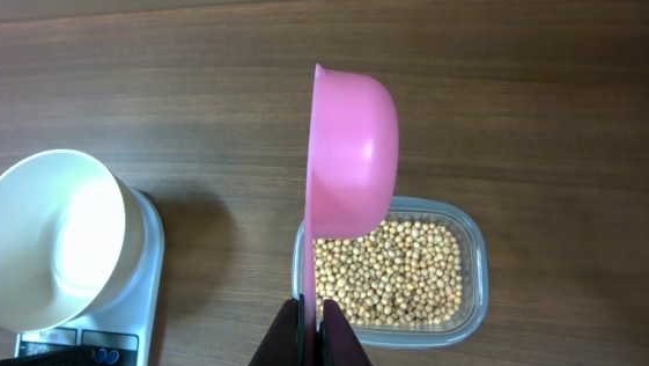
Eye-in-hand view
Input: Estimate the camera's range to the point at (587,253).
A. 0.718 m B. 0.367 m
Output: B. 0.367 m
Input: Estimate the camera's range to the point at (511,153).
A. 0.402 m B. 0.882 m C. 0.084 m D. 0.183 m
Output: A. 0.402 m
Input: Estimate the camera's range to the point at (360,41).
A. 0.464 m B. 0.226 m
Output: A. 0.464 m
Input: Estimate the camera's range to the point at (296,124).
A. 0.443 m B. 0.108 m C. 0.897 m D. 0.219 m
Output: A. 0.443 m
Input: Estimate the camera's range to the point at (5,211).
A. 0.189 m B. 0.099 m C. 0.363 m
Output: C. 0.363 m
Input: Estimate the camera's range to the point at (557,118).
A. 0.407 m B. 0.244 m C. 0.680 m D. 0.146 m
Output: A. 0.407 m
